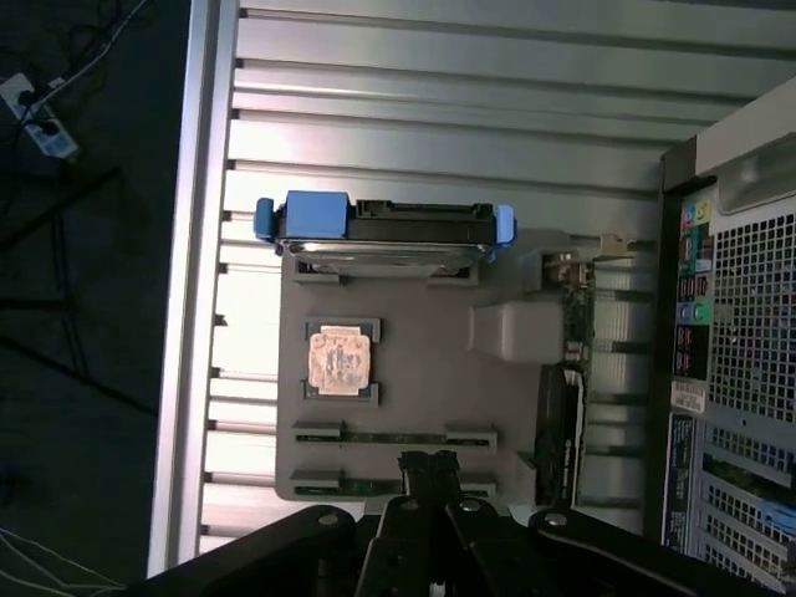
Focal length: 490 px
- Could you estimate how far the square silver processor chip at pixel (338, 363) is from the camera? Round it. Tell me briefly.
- I'd say 14 in.
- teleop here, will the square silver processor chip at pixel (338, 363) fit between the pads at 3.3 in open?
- yes
